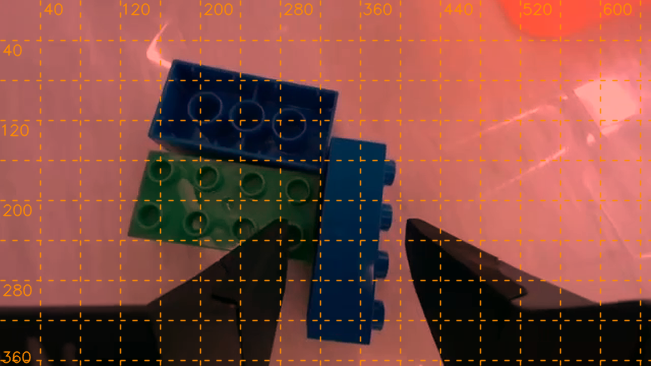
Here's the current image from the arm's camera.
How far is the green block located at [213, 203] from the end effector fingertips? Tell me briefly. 0.054 m away.
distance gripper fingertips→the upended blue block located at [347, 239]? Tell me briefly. It's 0.007 m.
